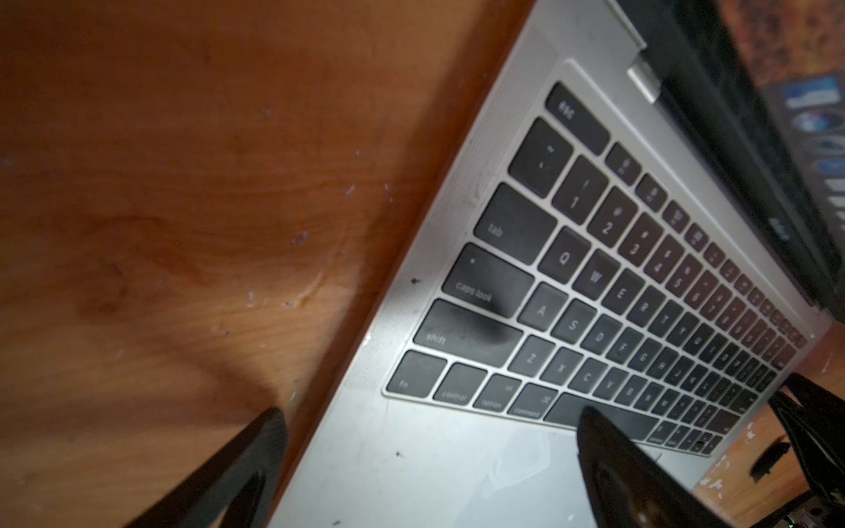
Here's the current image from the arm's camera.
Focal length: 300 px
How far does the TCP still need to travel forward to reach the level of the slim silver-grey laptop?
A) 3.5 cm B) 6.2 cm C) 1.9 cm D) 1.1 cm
A
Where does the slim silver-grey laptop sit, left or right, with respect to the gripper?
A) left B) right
B
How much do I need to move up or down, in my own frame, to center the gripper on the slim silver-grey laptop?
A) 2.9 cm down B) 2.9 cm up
B
